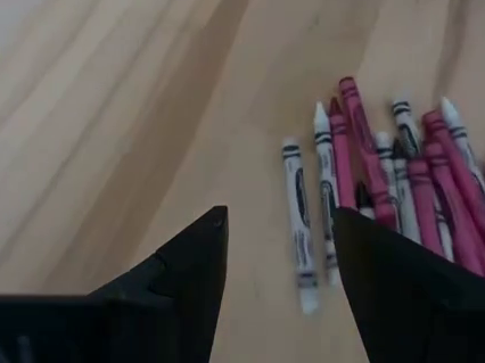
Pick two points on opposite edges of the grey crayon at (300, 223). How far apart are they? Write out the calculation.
True size ≈ 8.3 cm
Endpoints: (290, 140), (311, 313)
Size in the image = √((311 − 290)² + (313 − 140)²) = 174 px
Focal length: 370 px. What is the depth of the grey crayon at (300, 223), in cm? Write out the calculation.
Depth = focal length × true size ÷ size in the image = 370 × 8.3 ÷ 174 = 17.6 cm
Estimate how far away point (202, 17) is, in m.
0.22
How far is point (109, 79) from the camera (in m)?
0.20
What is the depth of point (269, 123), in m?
0.19
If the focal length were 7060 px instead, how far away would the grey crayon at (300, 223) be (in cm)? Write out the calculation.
Depth = focal length × true size ÷ size in the image = 7060 × 8.3 ÷ 174 = 336.8 cm
